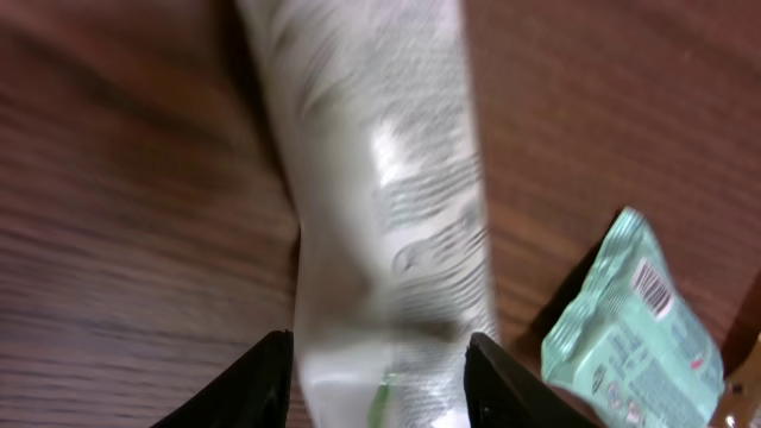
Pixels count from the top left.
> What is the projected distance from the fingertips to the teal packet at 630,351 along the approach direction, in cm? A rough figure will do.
I'd say 6 centimeters.
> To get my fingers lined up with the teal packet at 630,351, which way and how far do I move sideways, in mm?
113 millimeters right, approximately.
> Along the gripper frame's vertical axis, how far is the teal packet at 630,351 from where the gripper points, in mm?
It's 56 millimeters down in the gripper's frame.
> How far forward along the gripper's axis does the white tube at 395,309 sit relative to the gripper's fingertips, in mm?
About 24 millimeters.
